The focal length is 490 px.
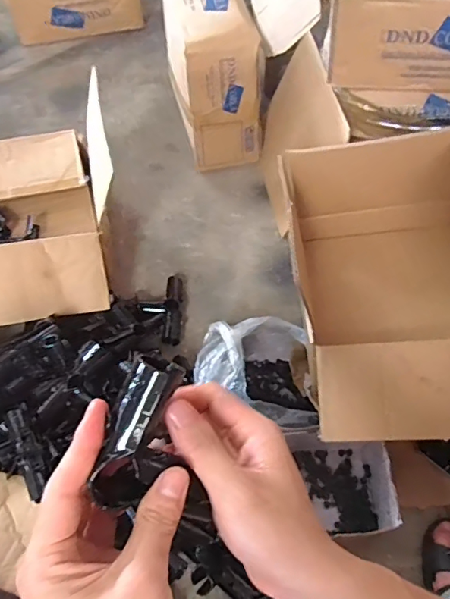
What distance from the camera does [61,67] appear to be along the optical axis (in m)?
1.332

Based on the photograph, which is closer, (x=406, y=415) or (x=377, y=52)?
(x=406, y=415)

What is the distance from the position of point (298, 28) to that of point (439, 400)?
34.18 inches

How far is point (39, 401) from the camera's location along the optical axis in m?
0.734

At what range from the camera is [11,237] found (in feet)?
3.063

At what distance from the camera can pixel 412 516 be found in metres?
0.713

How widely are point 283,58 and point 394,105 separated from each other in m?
0.437

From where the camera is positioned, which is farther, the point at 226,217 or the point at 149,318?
the point at 226,217

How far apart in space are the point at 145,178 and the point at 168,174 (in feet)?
0.188

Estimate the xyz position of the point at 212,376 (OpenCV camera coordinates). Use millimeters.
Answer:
(-19, 120, 743)

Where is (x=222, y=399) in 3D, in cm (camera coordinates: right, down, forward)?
(-0.1, 6.3, 30.2)

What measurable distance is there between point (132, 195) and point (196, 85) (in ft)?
0.903

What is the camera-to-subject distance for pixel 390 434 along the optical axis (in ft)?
2.152

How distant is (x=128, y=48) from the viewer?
1.372 metres

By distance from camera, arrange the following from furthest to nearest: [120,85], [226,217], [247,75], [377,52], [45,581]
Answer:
[120,85] > [226,217] > [247,75] > [377,52] > [45,581]

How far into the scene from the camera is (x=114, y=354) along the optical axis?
0.775 meters

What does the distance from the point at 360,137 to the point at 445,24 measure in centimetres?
21.8

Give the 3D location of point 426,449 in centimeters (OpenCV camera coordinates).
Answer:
(32.7, 24.5, 76.8)

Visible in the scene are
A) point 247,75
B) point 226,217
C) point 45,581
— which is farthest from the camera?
point 226,217

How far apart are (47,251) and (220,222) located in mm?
365

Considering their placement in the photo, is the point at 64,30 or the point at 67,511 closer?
the point at 67,511

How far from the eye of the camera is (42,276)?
33.32 inches

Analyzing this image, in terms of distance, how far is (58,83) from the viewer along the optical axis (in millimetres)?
1310
